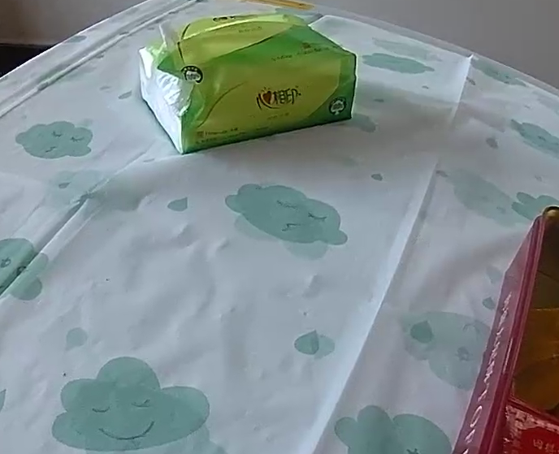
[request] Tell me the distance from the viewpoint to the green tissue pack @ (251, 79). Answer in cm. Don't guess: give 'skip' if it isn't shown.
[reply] 32.4
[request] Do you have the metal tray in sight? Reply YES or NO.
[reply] NO.
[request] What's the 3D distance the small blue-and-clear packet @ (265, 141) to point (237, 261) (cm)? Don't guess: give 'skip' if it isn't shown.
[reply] skip
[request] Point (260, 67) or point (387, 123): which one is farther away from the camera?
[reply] point (387, 123)
